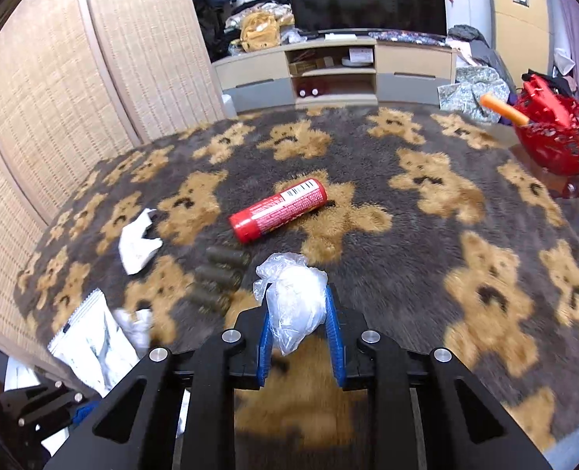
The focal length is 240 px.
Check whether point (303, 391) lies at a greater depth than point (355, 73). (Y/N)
N
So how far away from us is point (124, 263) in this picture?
~233 mm
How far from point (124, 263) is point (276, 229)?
~186 mm
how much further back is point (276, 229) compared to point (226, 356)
~160 mm
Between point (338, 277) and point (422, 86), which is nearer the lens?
point (338, 277)
